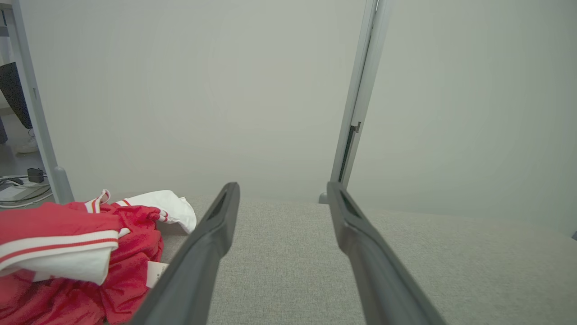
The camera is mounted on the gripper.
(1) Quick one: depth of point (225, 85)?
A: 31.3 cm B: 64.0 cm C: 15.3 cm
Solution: B
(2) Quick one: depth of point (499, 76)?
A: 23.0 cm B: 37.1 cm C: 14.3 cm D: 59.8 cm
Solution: D
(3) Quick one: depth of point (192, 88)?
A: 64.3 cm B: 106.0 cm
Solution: A
